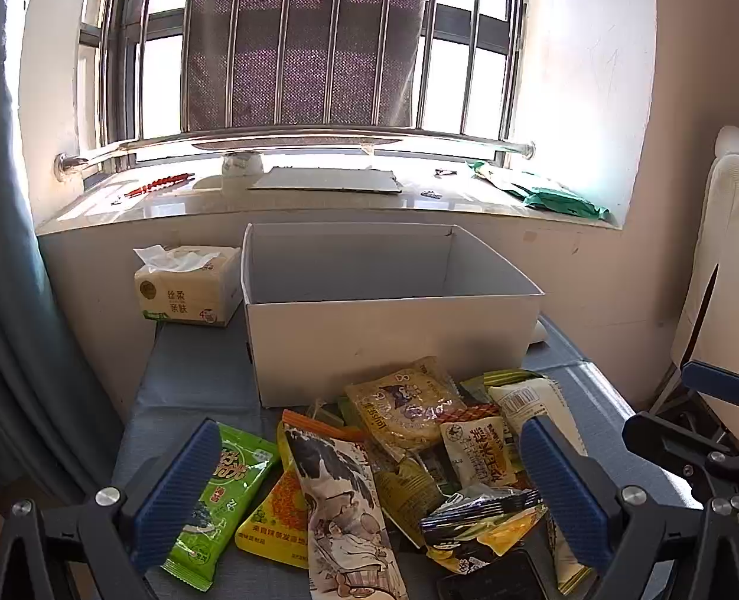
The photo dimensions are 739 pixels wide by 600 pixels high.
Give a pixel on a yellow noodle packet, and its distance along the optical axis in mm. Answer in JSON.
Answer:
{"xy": [404, 407], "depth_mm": 289}

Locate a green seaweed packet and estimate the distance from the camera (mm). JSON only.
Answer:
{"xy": [214, 501], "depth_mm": 229}

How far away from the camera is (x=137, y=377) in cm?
60.1

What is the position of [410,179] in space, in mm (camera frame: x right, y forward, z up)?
(88, 762, 263)

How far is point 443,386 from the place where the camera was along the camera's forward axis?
0.32 m

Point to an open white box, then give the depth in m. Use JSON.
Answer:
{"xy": [380, 318], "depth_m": 0.312}

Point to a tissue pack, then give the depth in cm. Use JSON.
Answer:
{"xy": [184, 284], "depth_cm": 41.3}

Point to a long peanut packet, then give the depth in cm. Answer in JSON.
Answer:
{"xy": [349, 541], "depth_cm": 17.8}

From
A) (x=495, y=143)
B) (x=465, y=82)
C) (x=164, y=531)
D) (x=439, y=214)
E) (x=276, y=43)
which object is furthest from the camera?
(x=495, y=143)

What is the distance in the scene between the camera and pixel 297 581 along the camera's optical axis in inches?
7.65

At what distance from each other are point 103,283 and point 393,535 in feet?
1.90

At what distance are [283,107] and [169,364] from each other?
0.73m

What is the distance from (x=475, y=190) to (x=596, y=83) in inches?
17.95

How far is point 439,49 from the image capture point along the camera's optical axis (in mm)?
806

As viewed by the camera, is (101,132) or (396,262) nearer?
(396,262)

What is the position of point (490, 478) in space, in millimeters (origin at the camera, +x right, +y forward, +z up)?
(93, 245, -137)

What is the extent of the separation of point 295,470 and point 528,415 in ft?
0.58

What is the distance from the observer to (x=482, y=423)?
0.27 m

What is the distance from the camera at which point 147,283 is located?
41.4 cm

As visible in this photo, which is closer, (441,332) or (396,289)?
(441,332)

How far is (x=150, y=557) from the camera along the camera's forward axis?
56 millimetres

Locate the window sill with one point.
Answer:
(321,199)

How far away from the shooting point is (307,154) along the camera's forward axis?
0.98 meters
